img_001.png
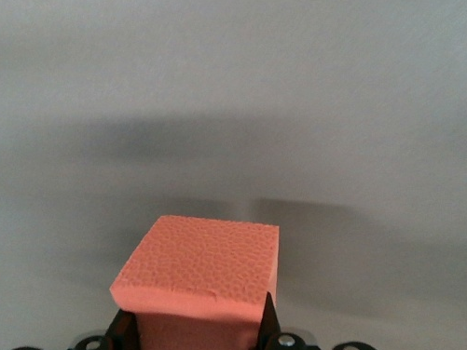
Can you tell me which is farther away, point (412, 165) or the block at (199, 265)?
Point (412, 165)

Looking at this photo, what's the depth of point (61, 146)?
Around 10.6 inches

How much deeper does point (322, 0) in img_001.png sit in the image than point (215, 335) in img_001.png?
Around 2.7 inches

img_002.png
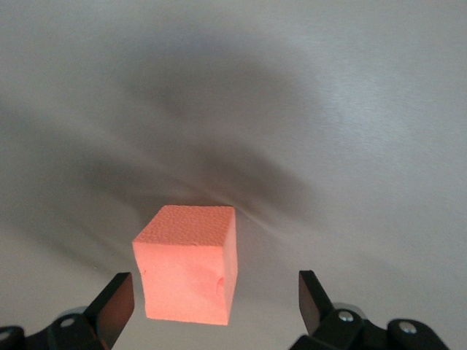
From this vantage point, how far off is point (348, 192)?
Around 8.0 inches

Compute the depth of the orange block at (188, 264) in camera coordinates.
Around 6.5 inches

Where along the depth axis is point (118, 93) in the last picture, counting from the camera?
Around 8.0 inches

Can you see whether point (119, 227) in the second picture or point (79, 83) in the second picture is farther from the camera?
Point (119, 227) in the second picture

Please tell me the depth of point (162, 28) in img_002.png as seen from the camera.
Around 7.3 inches

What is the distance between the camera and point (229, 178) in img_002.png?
Around 8.4 inches

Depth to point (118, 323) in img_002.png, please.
Around 5.1 inches

